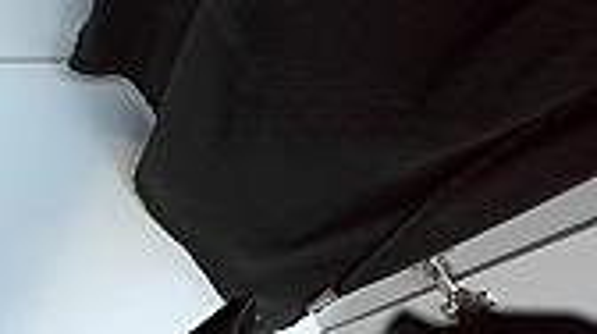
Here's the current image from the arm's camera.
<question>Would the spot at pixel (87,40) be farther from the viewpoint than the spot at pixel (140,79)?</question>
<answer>No.</answer>
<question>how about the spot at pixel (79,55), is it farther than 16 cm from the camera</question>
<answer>Yes.</answer>
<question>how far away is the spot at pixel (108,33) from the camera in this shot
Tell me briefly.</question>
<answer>33.2 cm or so.</answer>
